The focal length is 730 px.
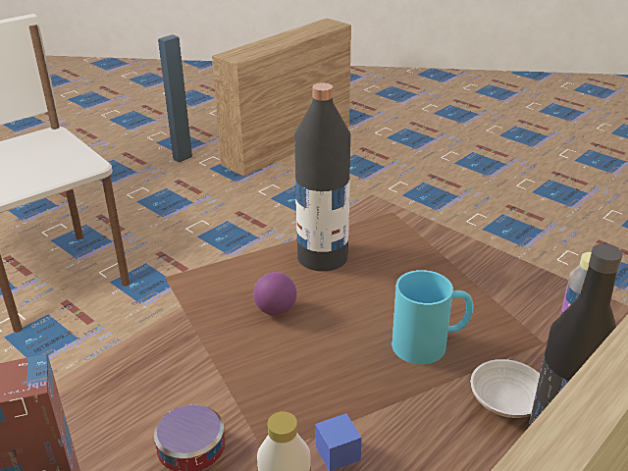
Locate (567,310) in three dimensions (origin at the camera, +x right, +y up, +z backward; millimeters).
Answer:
(279, -82, -793)

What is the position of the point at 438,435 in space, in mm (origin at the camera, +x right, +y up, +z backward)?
(159, -256, -927)

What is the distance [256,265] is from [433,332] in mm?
364

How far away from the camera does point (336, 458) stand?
0.873 metres

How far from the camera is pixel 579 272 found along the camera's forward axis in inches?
41.25

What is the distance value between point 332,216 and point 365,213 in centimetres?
22.4

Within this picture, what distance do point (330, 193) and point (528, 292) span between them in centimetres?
36.0

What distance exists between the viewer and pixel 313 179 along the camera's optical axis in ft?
3.711

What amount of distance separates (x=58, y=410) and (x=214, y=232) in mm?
2061

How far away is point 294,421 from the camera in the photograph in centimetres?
73.8

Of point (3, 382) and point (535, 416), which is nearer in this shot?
point (3, 382)

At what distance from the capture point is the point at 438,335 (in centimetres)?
101.2

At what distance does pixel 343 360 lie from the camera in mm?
1044

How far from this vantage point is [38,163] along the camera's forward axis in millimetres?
2325

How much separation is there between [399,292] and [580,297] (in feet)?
0.916

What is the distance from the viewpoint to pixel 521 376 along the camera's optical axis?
0.998 metres

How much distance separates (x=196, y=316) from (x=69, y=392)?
22.1 centimetres

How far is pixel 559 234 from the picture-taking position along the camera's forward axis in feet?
9.181

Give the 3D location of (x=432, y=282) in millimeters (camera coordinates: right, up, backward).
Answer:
(170, -67, -1044)
